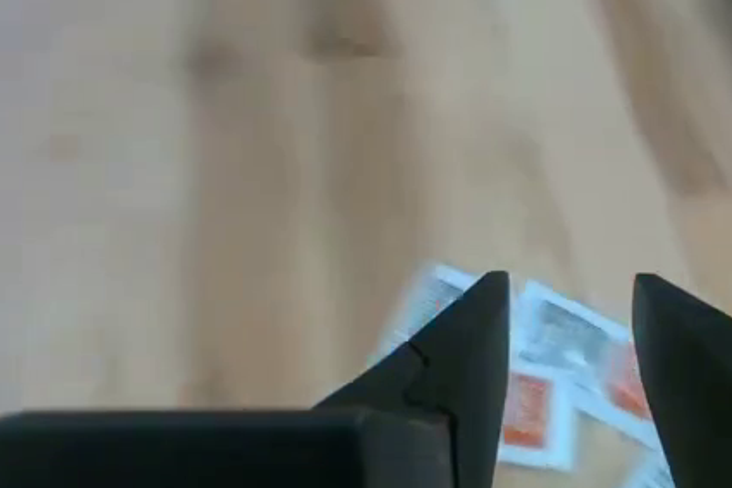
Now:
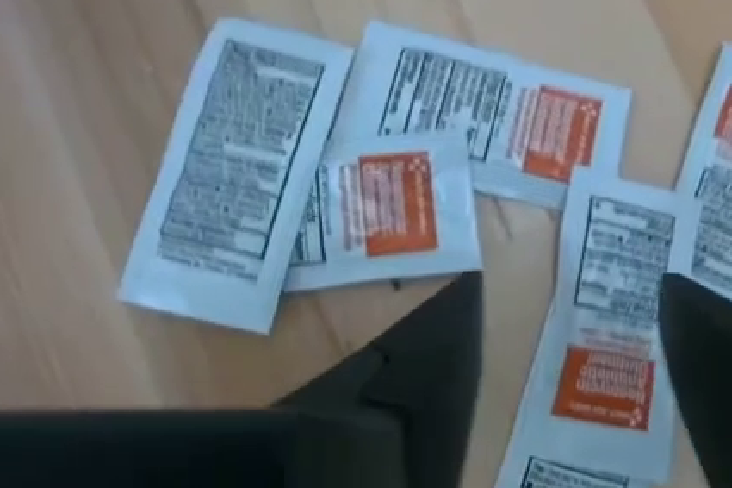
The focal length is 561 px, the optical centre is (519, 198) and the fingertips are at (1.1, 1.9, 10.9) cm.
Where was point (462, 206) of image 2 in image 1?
[566, 420]
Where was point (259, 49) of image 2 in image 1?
[454, 287]
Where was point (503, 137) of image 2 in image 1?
[601, 376]
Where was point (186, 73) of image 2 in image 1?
[406, 295]
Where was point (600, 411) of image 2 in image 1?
out of view
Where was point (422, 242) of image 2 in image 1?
[536, 441]
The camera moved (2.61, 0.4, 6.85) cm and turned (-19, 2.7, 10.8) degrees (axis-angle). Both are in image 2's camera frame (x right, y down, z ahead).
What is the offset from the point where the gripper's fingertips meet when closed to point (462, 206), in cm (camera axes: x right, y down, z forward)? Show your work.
Same point in image 1: (566, 420)
Lens distortion: small
Corrected for the turn = (566, 420) rotated by (19, -2.7, -10.8) degrees = (558, 215)
Parallax in x = 558 − 462 = 96 px
Pixels from centre = 558 − 519 = 39 px
Depth = (focal length × move right − pixels from centre × move ahead) / parallax = (561 × 2.61 − 39 × 6.85) / 96 = (1464.21 − 267.15) / 96 = 1197.06 / 96 = 12.5 cm
Right of the camera = (x − centre x) × depth / focal length = (462 − 519) × 12.5 / 561 = -1.3 cm
Down from the camera = (y − centre y) × depth / focal length = (206 − 198) × 12.5 / 561 = 0.2 cm
Offset = (right, down, depth) − fingertips = (-1.3, 0.2, 12.5) − (1.1, 1.9, 10.9) = (-2.4, -1.7, 1.6) cm
Between the fingers? no
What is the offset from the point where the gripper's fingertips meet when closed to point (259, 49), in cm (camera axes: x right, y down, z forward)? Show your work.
Same point in image 1: (454, 287)
Lens distortion: small
Corrected for the turn = (454, 287) rotated by (19, -2.7, -10.8) degrees = (427, 114)
Parallax in x = 427 − 259 = 168 px
Pixels from centre = 427 − 519 = -92 px
Depth = (focal length × move right − pixels from centre × move ahead) / parallax = (561 × 2.61 − (-92) × 6.85) / 168 = (1464.21 − (-630.2)) / 168 = 2094.41 / 168 = 12.5 cm
Right of the camera = (x − centre x) × depth / focal length = (259 − 519) × 12.5 / 561 = -5.8 cm
Down from the camera = (y − centre y) × depth / focal length = (49 − 198) × 12.5 / 561 = -3.3 cm
Offset = (right, down, depth) − fingertips = (-5.8, -3.3, 12.5) − (1.1, 1.9, 10.9) = (-6.9, -5.2, 1.6) cm
Between the fingers? no
